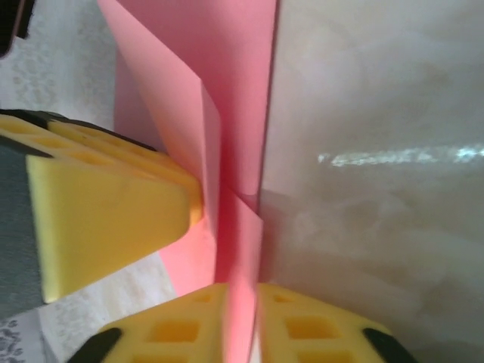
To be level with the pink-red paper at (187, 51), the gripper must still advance 5.6 centimetres.
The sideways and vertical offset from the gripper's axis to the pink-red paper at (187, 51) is 2.1 centimetres left and 6.9 centimetres up.
